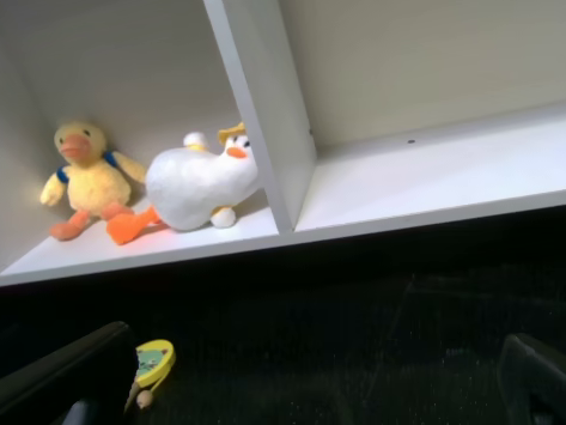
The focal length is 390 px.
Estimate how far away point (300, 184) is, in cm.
37.3
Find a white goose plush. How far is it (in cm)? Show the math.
Pixel: (200, 181)
Endpoints: (172, 149), (188, 229)
Apparent span = sqrt((188 - 172)^2 + (229 - 149)^2) = 82 px
Actual span: about 7.4 cm
Distance = focal length * actual span / apparent span = 390 * 7.4 / 82 = 35.2 cm
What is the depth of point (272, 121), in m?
0.32
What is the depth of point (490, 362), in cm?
27.4
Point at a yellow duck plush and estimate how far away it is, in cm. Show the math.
Pixel: (91, 177)
Endpoints: (82, 231), (104, 137)
Apparent span = sqrt((104 - 82)^2 + (231 - 137)^2) = 97 px
Actual span: about 11.1 cm
Distance = focal length * actual span / apparent span = 390 * 11.1 / 97 = 44.6 cm
